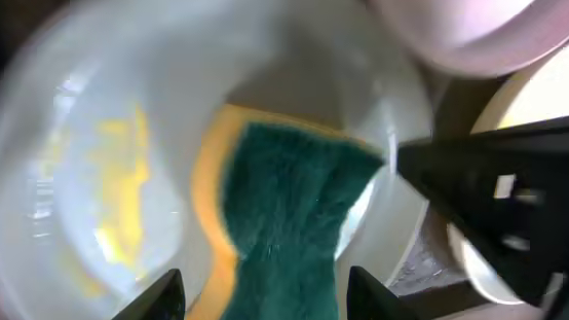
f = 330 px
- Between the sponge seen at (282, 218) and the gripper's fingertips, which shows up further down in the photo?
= the gripper's fingertips
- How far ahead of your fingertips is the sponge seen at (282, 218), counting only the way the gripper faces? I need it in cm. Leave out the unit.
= 4
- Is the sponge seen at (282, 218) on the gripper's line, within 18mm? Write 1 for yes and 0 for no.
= 1
